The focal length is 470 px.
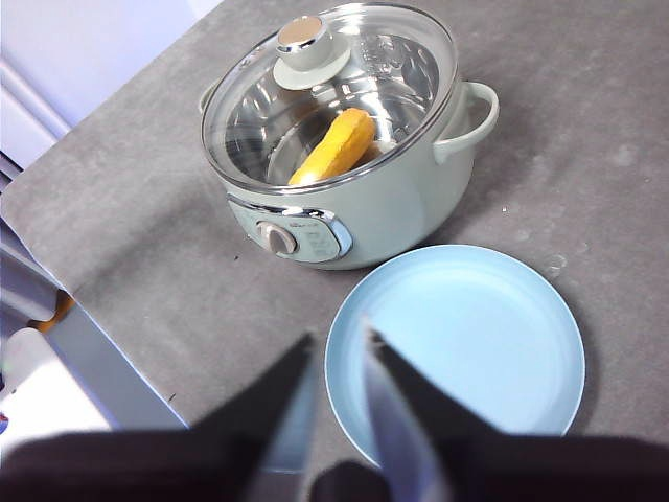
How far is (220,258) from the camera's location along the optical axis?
0.532 m

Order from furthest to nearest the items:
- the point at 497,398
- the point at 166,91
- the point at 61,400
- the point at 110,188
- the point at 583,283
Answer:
1. the point at 166,91
2. the point at 110,188
3. the point at 61,400
4. the point at 583,283
5. the point at 497,398

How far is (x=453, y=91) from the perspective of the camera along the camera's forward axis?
37.0 cm

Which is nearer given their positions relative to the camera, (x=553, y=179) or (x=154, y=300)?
(x=553, y=179)

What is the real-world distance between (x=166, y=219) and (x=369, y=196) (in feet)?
1.094

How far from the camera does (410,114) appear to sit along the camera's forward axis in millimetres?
477

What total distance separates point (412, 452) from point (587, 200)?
16.63 inches

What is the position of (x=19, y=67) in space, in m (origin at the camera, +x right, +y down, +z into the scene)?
(-0.858, -0.483, 1.247)

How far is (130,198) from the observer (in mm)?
640

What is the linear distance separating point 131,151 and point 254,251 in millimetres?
318

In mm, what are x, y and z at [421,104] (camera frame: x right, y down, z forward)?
(76, -140, 454)

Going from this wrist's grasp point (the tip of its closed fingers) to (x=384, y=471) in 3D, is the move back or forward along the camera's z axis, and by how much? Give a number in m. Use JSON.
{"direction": "back", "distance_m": 0.029}

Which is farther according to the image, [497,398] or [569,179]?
[569,179]

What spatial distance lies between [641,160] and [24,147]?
157.0 cm

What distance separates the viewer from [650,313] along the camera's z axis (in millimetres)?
366

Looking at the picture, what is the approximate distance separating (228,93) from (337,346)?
0.269 meters

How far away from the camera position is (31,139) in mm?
1391

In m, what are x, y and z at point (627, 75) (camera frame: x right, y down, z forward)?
(0.302, -0.185, 0.502)

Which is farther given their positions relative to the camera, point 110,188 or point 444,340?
point 110,188

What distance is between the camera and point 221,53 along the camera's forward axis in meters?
0.789

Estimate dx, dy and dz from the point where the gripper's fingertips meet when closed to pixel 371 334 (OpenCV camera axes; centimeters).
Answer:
(2.6, 5.0, 28.5)

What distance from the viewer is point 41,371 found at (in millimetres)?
515

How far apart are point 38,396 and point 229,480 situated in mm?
555

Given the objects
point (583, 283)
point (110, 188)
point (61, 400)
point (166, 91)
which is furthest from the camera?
point (166, 91)

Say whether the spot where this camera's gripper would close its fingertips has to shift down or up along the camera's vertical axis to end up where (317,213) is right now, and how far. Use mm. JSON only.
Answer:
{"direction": "up", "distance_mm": 54}

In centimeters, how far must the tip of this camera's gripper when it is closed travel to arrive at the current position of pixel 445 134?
27.4

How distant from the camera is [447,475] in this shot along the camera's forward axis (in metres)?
0.065
